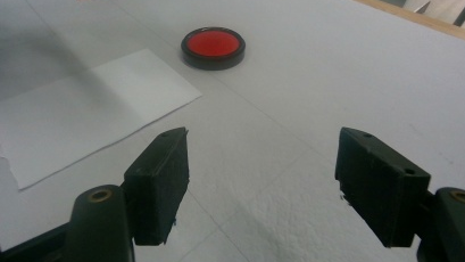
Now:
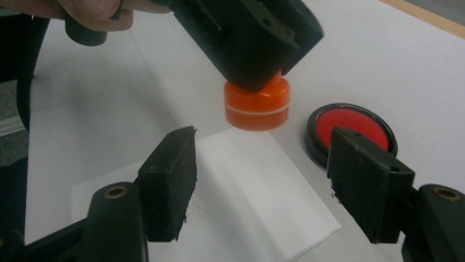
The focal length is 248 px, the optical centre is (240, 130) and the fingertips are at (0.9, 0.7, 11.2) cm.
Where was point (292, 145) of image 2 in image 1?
[170, 57]
